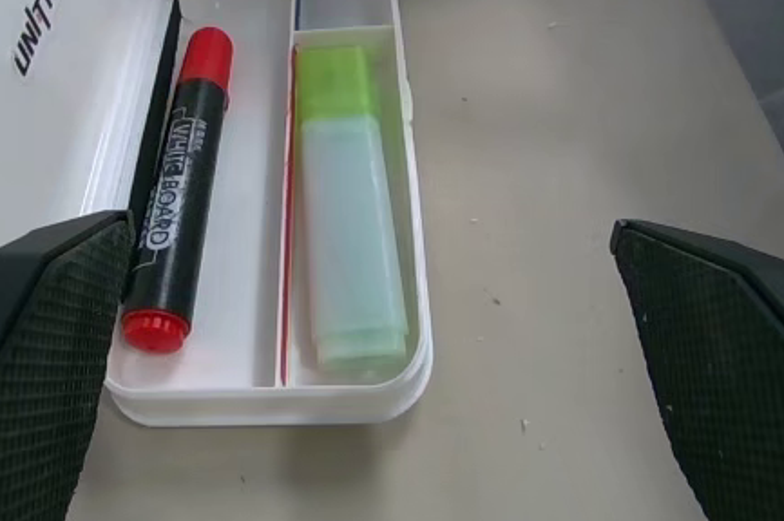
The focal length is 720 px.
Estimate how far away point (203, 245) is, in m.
0.208
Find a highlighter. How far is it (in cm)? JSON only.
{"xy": [343, 210], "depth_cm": 20.7}
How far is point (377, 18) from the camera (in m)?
0.261
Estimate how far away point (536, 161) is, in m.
0.222
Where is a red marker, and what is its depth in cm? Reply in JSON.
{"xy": [181, 192], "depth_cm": 20.0}
